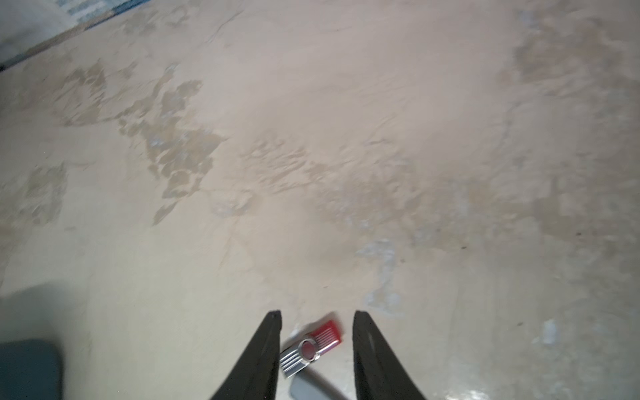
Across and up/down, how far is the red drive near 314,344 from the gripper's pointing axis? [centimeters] It's 0.3 centimeters left and 9.4 centimeters down.
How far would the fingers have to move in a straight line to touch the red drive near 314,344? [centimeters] Something like 10.8 centimeters.
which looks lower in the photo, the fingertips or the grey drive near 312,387 In the photo, the grey drive near 312,387 appears lower than the fingertips.
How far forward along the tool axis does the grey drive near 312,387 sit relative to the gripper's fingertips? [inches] That'd be 1.4 inches.
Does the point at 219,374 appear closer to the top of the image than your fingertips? No.
